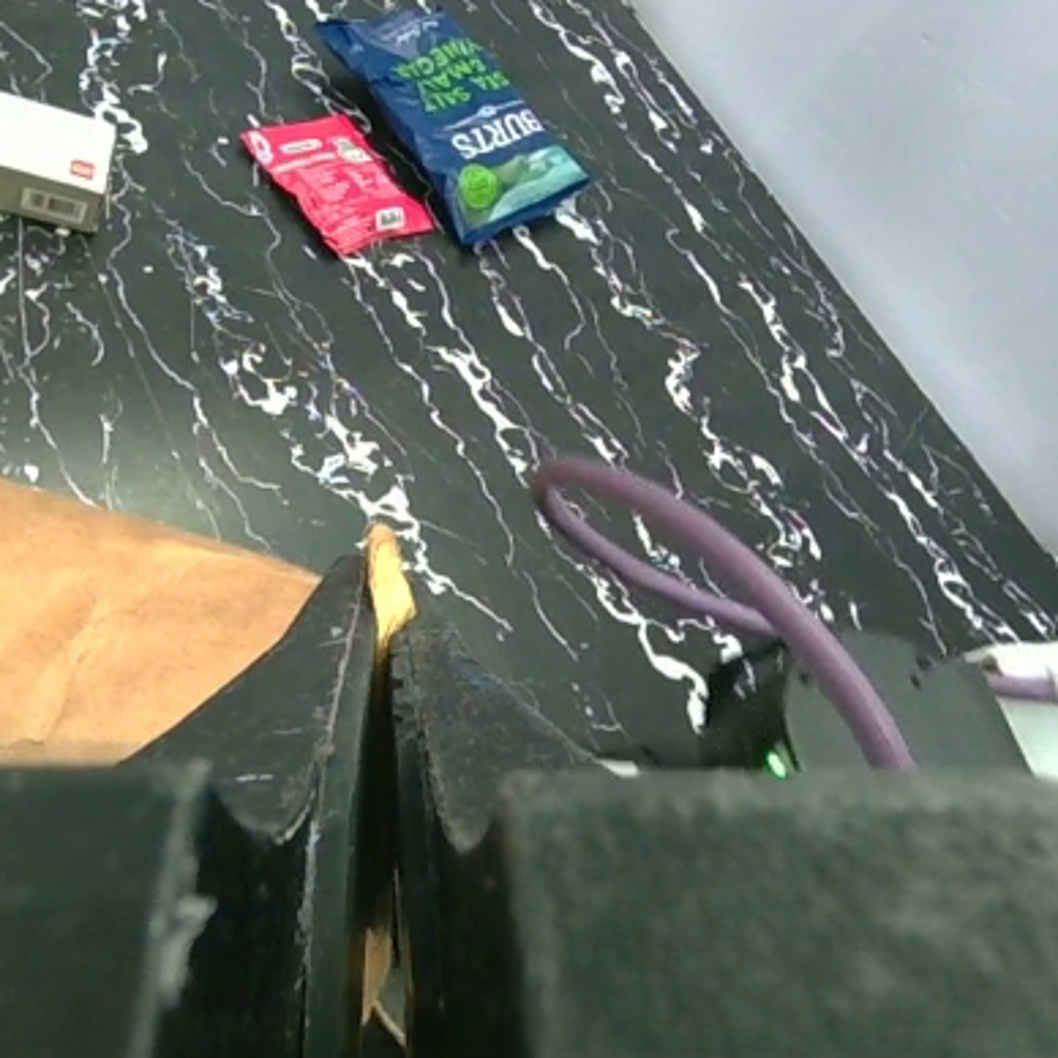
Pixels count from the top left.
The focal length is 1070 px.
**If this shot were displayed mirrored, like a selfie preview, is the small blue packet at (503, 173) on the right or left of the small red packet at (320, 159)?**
left

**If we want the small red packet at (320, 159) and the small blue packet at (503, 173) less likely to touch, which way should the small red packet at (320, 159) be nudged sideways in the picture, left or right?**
left

